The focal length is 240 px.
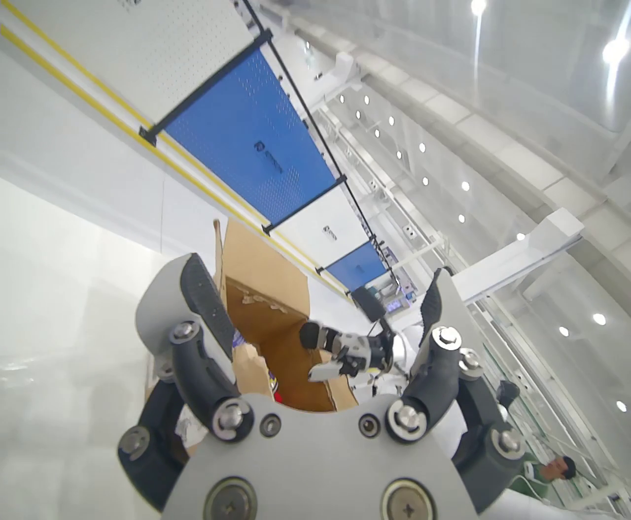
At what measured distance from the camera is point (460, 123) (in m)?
5.097

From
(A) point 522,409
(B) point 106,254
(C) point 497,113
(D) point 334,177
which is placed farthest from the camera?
(A) point 522,409

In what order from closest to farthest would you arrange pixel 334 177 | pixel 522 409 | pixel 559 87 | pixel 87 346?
pixel 87 346 → pixel 334 177 → pixel 559 87 → pixel 522 409

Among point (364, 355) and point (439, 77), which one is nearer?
point (364, 355)

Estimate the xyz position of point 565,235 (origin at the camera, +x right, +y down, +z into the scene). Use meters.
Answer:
(4.020, -0.406, 3.602)

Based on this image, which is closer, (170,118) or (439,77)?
(170,118)

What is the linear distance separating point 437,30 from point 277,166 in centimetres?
510.4

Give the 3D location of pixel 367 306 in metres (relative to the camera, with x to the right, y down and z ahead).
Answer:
(0.073, 0.071, 0.365)

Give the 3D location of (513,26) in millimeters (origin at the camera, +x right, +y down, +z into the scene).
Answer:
(3094, -3760, 3256)

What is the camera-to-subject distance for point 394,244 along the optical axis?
22.468 feet

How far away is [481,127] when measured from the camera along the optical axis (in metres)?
4.934

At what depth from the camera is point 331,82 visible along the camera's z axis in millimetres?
6626

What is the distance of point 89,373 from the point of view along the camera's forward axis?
29.1 centimetres

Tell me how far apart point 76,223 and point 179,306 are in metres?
0.472

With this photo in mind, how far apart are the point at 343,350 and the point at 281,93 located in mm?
2110

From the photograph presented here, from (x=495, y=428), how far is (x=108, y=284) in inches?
19.95

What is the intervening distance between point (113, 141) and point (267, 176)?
1249 millimetres

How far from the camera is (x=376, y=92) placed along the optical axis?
6.739 m

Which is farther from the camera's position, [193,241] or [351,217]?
[351,217]

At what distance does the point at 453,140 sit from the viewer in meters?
5.630

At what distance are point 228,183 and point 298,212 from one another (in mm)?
896

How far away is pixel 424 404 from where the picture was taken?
0.065 metres

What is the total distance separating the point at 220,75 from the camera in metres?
1.627
